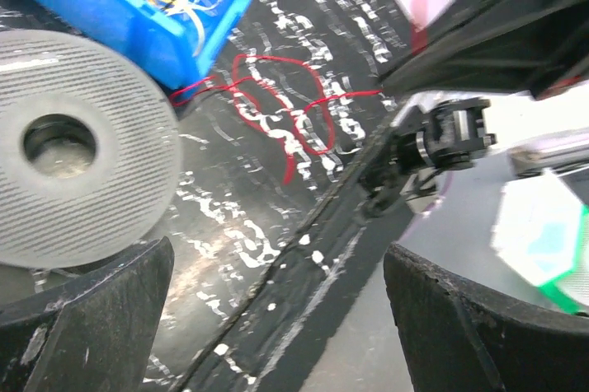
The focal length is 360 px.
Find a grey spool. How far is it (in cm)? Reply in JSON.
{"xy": [59, 144], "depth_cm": 34.6}
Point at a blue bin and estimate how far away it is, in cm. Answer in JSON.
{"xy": [154, 37], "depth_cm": 31.6}
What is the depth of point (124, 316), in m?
0.10
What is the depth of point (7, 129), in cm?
27.3
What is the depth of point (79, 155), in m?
0.35
